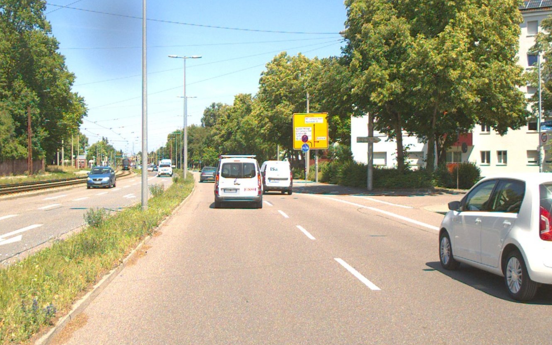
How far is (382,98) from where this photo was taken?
3639 centimetres

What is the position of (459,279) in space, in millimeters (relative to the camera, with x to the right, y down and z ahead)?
(2513, 1401, 9319)

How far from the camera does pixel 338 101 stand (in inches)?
1521

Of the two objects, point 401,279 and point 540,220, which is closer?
point 540,220

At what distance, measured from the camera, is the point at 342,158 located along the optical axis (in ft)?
183

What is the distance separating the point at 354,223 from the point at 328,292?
399 inches

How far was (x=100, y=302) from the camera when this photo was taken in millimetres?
7330

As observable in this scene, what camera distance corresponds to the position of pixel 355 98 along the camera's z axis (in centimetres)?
3844

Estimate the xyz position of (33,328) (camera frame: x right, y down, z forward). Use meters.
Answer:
(-2.03, 1.25, 5.49)

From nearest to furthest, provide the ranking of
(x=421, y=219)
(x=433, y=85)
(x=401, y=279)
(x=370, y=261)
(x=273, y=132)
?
(x=401, y=279) < (x=370, y=261) < (x=421, y=219) < (x=433, y=85) < (x=273, y=132)

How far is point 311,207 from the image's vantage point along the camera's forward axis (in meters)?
24.6

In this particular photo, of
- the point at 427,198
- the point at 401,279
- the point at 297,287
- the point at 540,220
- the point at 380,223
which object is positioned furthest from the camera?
the point at 427,198

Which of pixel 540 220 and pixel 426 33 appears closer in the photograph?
pixel 540 220

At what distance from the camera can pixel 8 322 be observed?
5.46 m

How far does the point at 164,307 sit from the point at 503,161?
57.3 meters

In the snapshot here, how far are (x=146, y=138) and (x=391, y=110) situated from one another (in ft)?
80.9

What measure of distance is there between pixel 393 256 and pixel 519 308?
14.7 ft

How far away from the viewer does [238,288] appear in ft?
27.2

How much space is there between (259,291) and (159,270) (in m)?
2.12

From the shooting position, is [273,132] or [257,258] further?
[273,132]

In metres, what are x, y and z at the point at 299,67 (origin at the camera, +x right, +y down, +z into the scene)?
(2.54, -10.74, 71.50)

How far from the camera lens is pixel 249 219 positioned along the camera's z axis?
19.0 metres

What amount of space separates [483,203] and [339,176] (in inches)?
1654
